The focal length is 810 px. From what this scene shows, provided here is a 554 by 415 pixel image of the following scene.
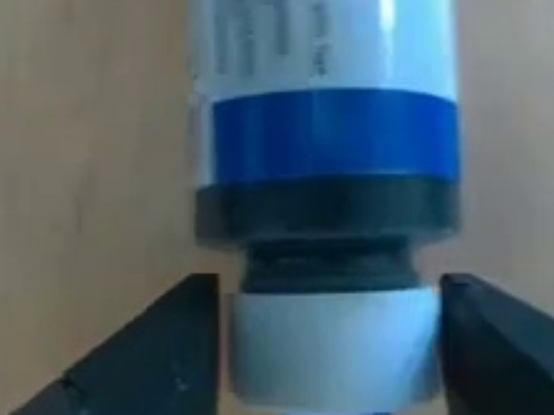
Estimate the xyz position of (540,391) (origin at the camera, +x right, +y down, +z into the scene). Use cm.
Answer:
(2.7, 1.8, 8.2)

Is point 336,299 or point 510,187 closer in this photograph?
point 336,299

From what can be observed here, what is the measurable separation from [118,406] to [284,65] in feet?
0.138

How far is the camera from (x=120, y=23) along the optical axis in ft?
0.409

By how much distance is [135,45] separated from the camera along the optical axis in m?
0.125

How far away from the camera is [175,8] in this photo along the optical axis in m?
0.125

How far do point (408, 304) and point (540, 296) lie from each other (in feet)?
0.128

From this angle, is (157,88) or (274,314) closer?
(274,314)

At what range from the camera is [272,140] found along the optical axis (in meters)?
0.091

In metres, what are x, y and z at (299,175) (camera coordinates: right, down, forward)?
(0.002, -0.004, 0.091)

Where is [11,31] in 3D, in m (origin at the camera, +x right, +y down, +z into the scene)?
(-0.041, -0.027, 0.124)

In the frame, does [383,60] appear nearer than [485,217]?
Yes

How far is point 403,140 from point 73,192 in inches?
2.15

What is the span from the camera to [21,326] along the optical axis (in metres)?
0.120

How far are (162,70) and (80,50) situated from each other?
13mm

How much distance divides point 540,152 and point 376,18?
1.85 inches

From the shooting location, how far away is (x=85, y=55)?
124 mm

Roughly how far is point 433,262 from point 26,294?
0.202ft

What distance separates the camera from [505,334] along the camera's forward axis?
0.090 m

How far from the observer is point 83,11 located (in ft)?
0.409

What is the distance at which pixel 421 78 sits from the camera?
0.307 ft
